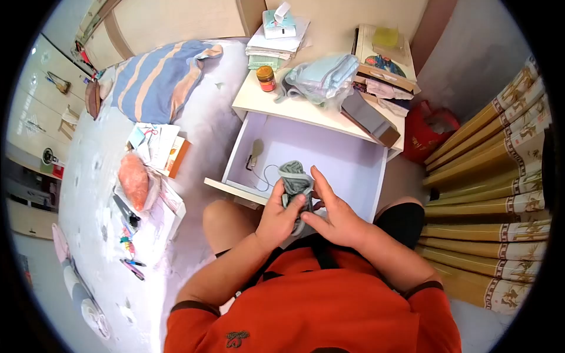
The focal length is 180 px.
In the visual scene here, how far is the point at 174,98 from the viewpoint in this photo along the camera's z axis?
461 mm

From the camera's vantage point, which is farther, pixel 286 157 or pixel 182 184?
pixel 286 157

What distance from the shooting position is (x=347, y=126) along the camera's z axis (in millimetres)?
405

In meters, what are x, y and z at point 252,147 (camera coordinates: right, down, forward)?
(-0.095, -0.073, 0.592)

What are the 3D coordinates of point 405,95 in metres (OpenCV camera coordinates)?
(0.327, -0.195, 0.363)

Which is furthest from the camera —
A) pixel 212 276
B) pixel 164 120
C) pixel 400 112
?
pixel 164 120

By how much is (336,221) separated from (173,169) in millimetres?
401

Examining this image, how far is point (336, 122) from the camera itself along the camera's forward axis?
414 millimetres

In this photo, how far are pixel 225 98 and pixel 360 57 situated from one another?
39.6 centimetres

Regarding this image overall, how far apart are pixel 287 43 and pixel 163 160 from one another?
0.476 m

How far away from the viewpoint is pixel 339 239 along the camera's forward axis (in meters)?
0.260

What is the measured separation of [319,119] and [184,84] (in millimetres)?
426

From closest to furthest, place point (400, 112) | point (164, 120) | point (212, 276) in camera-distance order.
point (212, 276) < point (400, 112) < point (164, 120)

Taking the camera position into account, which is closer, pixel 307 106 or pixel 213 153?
pixel 307 106

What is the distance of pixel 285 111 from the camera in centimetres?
44.0

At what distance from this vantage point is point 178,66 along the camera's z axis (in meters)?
0.469

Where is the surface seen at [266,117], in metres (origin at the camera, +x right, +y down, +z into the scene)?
(-0.049, -0.179, 0.607)

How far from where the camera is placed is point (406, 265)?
219mm

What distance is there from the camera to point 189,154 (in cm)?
44.5

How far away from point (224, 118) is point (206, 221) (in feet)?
0.999

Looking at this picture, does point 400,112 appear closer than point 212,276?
No

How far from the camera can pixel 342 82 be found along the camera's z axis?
0.353 m

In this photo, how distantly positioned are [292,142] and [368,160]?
0.824 ft
